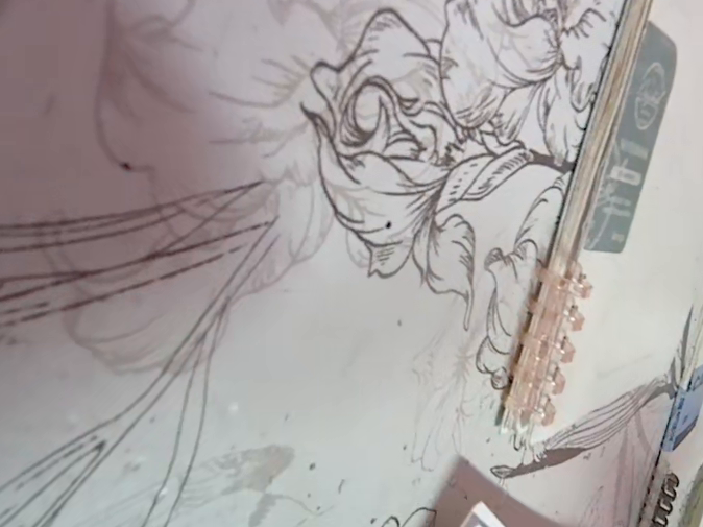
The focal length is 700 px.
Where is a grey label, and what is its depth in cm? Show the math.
Location: (651, 84)
Edges: (601, 252), (665, 34)
Span in pixels = √((665 - 601)² + (252 - 34)²) = 227 px
True span ≈ 6.7 cm
Distance = focal length × true span / span in pixels = 700 × 6.7 / 227 = 20.7 cm
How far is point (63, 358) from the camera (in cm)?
9.4
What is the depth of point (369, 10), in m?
0.122
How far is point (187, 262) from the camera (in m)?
0.106
